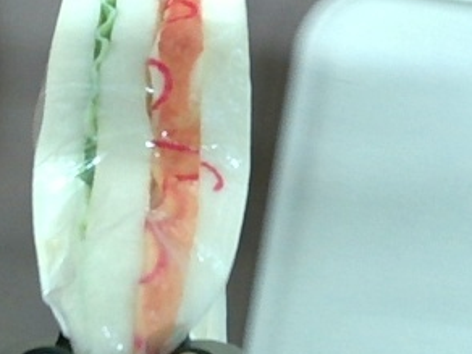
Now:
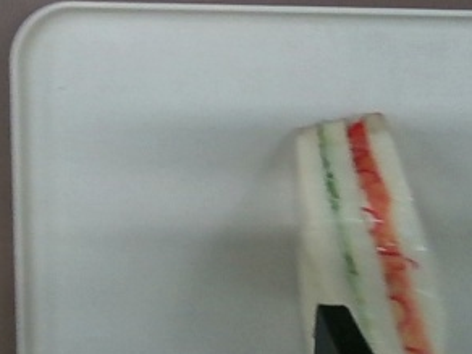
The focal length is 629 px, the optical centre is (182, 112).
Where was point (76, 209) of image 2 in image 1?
[337, 220]
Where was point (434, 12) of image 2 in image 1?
out of view
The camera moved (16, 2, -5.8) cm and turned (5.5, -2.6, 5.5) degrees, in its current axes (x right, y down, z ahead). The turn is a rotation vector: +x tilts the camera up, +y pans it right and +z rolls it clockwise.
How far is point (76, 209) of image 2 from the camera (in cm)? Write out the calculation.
In image 1: (337, 220)
Lens distortion: small
Without the rotation = (337, 220) rotated by (-5.5, 2.6, -5.5) degrees = (384, 268)
Disparity in x = 384 − 76 = 308 px
Pixels from centre = 384 − 182 = 202 px
Depth = (focal length × move right − pixels from centre × move ahead) / disparity = (629 × 16 − 202 × (-5.8)) / 308 = (10064 − (-1171.6)) / 308 = 11235.6 / 308 = 36.5 cm
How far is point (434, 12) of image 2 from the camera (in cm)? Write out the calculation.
In image 1: out of view, so can't triangulate
Depth ≈ 33.1 cm
